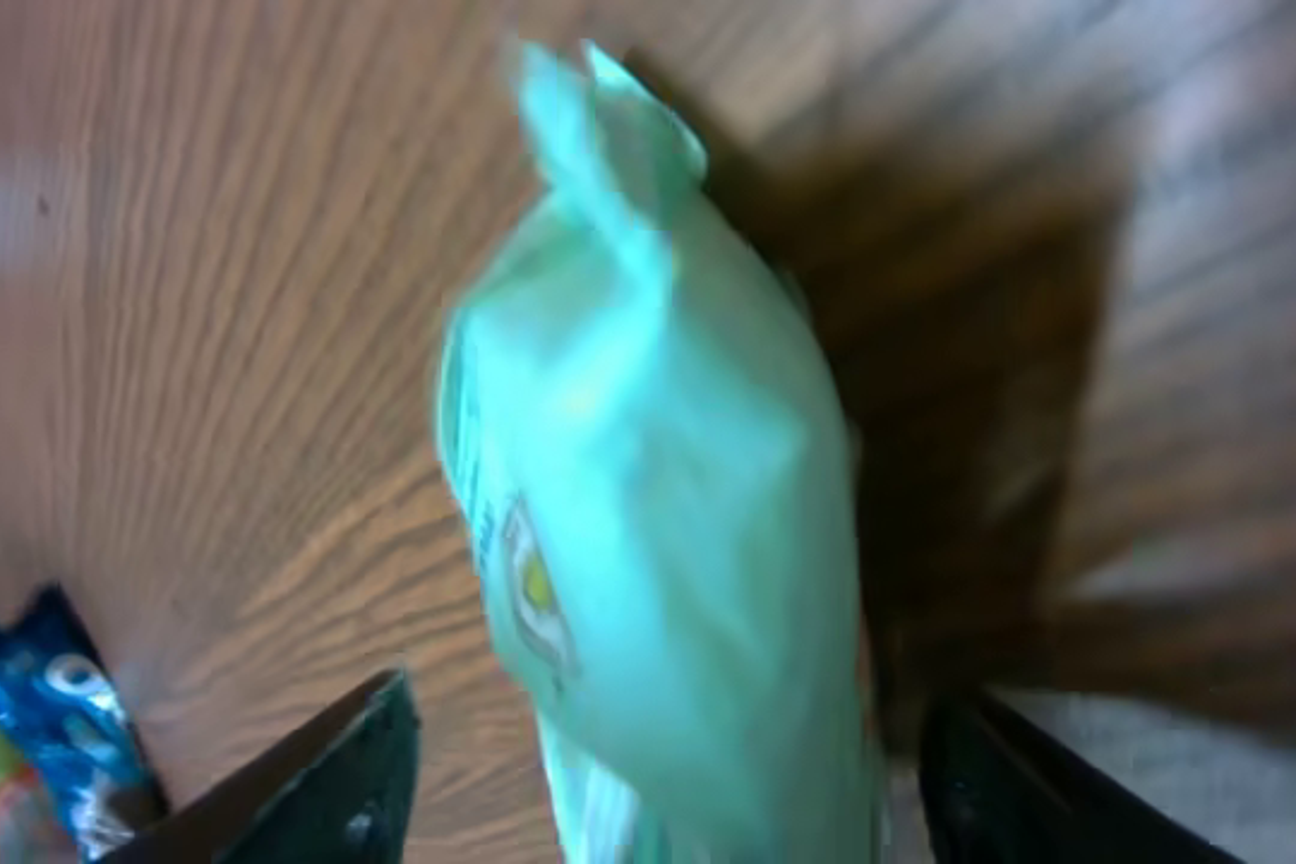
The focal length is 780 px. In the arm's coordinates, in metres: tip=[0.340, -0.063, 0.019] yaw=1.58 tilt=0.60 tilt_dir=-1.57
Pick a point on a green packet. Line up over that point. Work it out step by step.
Green packet: pixel (642, 430)
Where the gripper would land: (663, 714)
Offset right in the picture: about 0.003 m
Offset up in the picture: about 0.041 m
Picture right, in the arm's axes = (cos(yaw), sin(yaw)) = (cos(1.58), sin(1.58)) = (-0.009, 1.000)
Picture up, in the arm's axes = (-sin(yaw), cos(yaw)) = (-1.000, -0.009)
Move = offset right * picture right + offset up * picture up = 0.003 * (-0.009, 1.000) + 0.041 * (-1.000, -0.009) = (-0.041, 0.003) m
Target = tip + move = (0.340, -0.063) + (-0.041, 0.003) = (0.299, -0.060) m
Length of the move = sqrt((-0.041)^2 + 0.003^2) = 0.041 m
Lined up already (within 0.02 m)? 0.041 >= 0.02, so no
